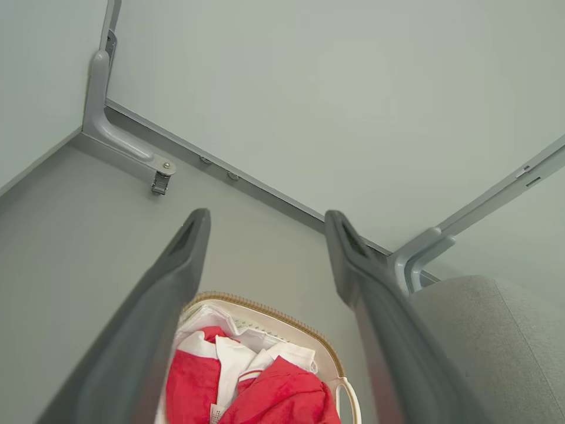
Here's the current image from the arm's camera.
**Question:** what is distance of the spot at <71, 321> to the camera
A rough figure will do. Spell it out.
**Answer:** Four hundred twenty-two millimetres.

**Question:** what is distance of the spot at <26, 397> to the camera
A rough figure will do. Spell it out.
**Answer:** Three hundred forty-two millimetres.

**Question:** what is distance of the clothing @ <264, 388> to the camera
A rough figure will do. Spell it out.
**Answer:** Three hundred seventy-nine millimetres.

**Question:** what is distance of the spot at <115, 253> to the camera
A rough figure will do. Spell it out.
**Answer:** Five hundred twenty-four millimetres.

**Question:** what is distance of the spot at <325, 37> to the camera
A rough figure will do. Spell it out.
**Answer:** Five hundred thirty-nine millimetres.

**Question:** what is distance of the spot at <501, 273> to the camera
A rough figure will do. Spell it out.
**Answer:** Nine hundred sixty-four millimetres.

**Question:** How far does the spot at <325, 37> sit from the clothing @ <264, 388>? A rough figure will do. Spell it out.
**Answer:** Five hundred ninety-six millimetres.

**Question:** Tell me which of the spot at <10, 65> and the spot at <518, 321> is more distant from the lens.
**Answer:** The spot at <518, 321>.

